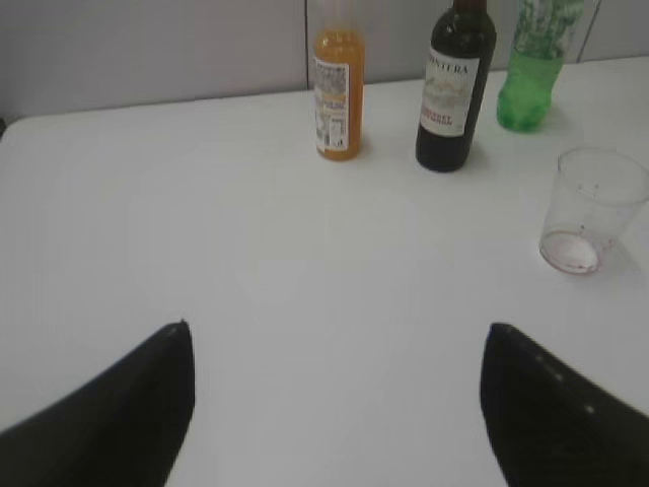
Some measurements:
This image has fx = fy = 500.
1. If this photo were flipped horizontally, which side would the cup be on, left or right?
left
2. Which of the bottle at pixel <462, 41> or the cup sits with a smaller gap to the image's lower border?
the cup
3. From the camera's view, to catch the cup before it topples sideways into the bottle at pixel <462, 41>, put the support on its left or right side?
left
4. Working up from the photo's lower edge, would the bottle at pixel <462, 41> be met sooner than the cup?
no
